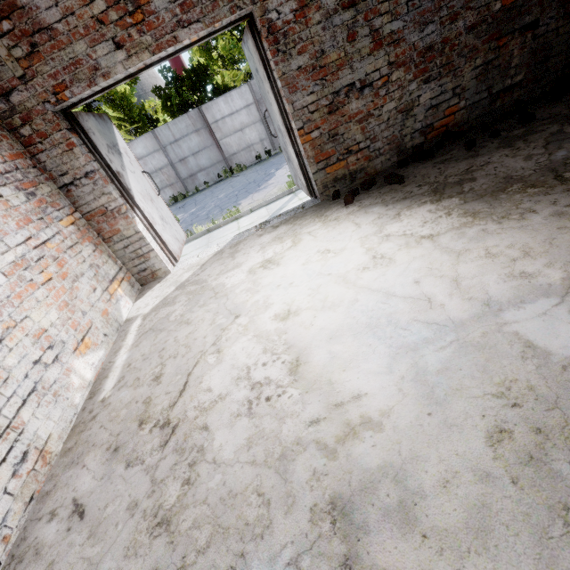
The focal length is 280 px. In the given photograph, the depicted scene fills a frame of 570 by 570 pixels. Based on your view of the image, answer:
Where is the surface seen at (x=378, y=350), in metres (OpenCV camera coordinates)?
(0.56, 0.39, 1.70)

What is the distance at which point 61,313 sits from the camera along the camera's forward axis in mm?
2658

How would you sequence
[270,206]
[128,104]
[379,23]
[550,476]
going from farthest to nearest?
1. [128,104]
2. [270,206]
3. [379,23]
4. [550,476]

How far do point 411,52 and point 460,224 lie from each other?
8.15 feet

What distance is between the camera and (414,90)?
11.8ft

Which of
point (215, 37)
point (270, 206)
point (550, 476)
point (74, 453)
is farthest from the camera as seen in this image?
point (215, 37)

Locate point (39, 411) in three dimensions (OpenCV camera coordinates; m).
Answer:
(-1.80, 0.93, 2.09)

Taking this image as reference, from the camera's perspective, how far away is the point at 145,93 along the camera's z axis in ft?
222

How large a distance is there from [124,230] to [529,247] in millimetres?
4214

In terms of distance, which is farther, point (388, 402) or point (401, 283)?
point (401, 283)

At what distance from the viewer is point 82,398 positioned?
2.47 meters

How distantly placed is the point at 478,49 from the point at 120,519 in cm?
562

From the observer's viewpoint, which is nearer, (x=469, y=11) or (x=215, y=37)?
(x=469, y=11)

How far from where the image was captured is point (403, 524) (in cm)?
106

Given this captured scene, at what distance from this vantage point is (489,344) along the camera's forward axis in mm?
1467

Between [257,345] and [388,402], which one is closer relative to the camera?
[388,402]

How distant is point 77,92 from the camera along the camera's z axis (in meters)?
3.01

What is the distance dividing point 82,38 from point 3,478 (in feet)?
12.4

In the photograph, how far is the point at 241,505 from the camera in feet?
4.35

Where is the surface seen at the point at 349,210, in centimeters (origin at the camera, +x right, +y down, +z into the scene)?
(78, -90, 344)

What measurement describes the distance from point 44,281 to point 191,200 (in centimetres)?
1384

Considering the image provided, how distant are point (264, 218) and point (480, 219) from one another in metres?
6.53

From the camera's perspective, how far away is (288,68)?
10.6 feet
